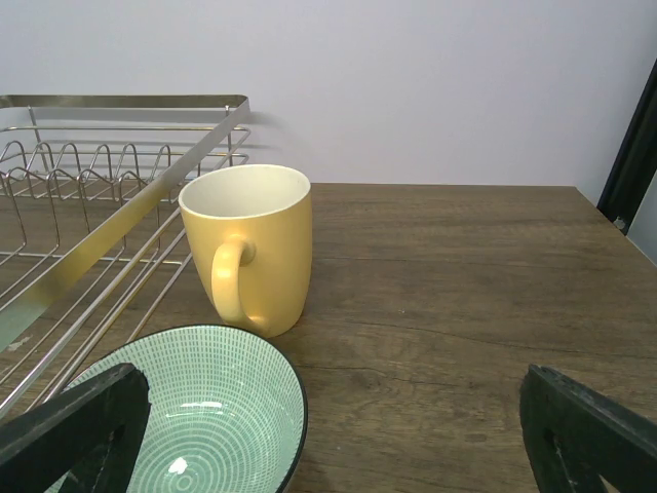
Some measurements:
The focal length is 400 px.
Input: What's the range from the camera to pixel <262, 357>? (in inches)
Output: 7.8
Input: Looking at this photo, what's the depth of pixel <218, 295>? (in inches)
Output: 7.8
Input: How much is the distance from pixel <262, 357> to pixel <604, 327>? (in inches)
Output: 9.6
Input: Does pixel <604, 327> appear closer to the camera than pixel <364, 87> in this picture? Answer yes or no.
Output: yes
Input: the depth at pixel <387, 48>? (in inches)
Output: 16.3
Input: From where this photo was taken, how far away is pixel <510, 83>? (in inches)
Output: 16.7
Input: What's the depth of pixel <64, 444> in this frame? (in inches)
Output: 2.7
